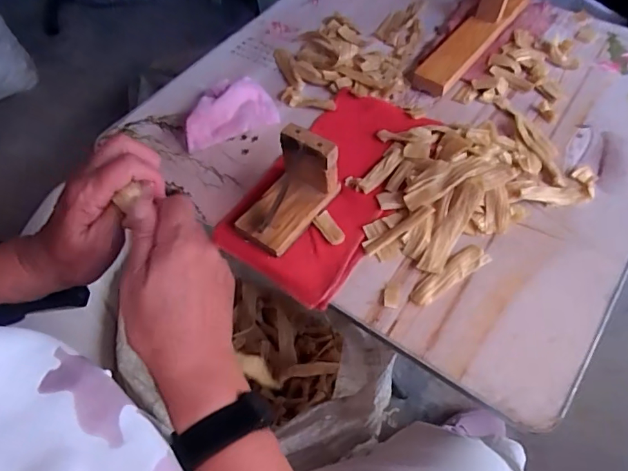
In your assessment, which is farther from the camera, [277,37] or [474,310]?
[277,37]

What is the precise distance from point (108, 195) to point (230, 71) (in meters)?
0.41

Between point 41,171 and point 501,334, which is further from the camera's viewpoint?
point 41,171

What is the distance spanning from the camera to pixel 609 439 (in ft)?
2.63

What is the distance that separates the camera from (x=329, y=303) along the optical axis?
0.46 meters

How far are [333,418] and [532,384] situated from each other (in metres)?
0.22

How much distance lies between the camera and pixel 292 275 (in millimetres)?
474

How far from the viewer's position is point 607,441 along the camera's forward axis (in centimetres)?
80.1

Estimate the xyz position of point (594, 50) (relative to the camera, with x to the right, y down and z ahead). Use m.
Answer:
(0.396, -0.262, 0.666)

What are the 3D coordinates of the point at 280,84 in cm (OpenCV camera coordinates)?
(-4.7, -21.0, 65.5)

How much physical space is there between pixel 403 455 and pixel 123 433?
263 mm

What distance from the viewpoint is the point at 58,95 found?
4.775ft

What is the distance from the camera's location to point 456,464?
39.5 centimetres

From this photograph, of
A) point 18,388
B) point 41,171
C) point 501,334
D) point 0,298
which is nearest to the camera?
point 18,388

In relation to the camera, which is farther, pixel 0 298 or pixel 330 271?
pixel 330 271

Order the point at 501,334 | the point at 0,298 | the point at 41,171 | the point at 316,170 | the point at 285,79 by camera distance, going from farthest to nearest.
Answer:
the point at 41,171 > the point at 285,79 > the point at 316,170 > the point at 501,334 > the point at 0,298

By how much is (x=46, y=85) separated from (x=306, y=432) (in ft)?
4.67

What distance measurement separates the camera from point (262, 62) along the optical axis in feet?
2.23

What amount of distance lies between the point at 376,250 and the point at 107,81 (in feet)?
4.38

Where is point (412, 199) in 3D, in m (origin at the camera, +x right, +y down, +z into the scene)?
(0.106, -0.039, 0.506)

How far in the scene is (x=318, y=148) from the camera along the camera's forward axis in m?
0.47

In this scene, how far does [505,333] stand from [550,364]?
0.04 metres

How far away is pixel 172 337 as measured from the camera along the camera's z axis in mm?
295
